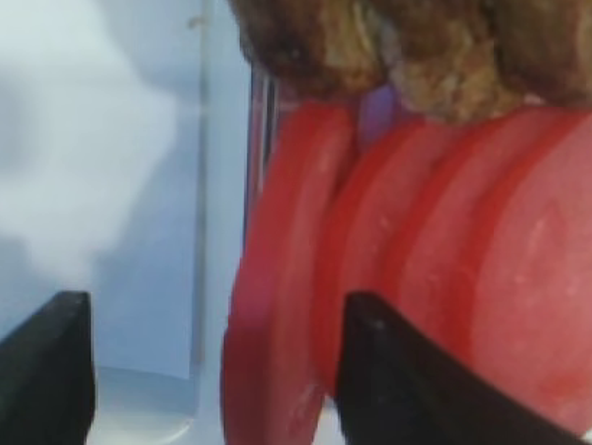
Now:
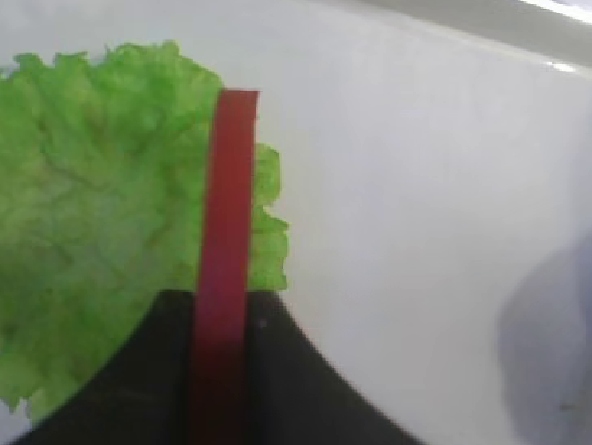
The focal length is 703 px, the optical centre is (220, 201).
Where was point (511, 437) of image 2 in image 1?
[138, 89]
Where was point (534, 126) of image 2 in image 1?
out of view
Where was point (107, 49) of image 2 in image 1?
out of view
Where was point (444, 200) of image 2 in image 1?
out of view
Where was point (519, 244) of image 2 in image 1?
out of view
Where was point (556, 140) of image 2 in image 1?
out of view
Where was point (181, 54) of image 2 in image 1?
out of view
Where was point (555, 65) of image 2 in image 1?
out of view
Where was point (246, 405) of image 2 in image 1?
on the gripper
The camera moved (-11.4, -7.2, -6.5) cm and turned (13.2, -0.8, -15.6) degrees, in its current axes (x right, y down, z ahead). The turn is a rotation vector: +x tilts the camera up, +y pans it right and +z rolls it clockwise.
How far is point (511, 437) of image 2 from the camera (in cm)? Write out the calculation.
Same point in image 1: (138, 89)
Lens distortion: small
Corrected for the turn = (138, 89) rotated by (-13.2, 0.8, 15.6) degrees = (160, 234)
Parallax in x = 160 - 511 = -351 px
Pixels from centre = 160 - 220 = -60 px
Depth = (focal length * move right - pixels from centre * move ahead) / parallax = (703 * (-11.4) - (-60) * (-6.5)) / (-351) = (-8014.2 - 390) / (-351) = -8404.2 / (-351) = 23.9 cm
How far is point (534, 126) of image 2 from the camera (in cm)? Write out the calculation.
Same point in image 1: out of view, so can't triangulate
Estimated depth ~ 23.2 cm
